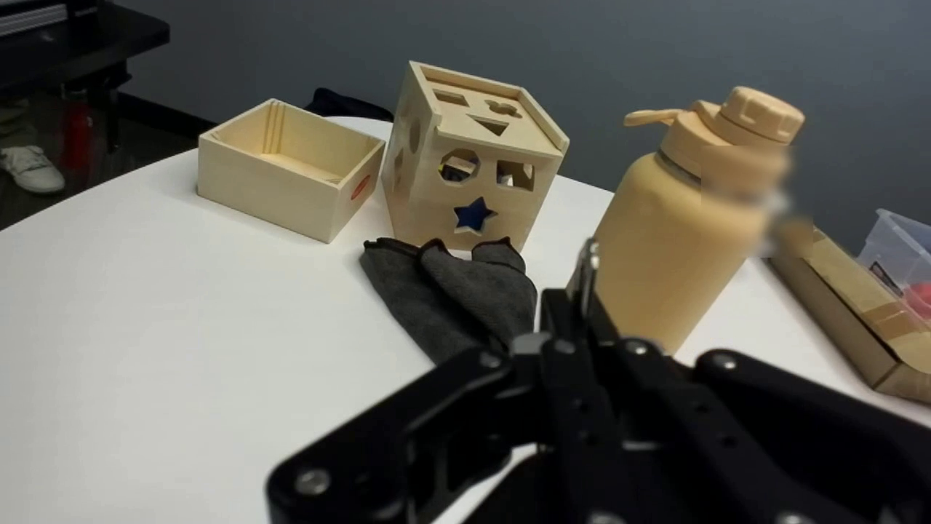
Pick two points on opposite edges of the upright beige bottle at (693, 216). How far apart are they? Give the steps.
Real size ≈ 8.9 cm
Edge pixels: (614, 194), (763, 236)
Size in the image = √((763 - 614)² + (236 - 194)²) = 155 px
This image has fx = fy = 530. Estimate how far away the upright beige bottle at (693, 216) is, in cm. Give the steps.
Distance from the camera = focal length · real size / size in the image = 530 · 8.9 / 155 = 30.4 cm
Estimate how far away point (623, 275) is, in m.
0.335
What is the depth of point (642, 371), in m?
0.118
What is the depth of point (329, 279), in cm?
45.9
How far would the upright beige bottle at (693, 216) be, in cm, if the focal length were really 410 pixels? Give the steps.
Distance from the camera = focal length · real size / size in the image = 410 · 8.9 / 155 = 23.5 cm
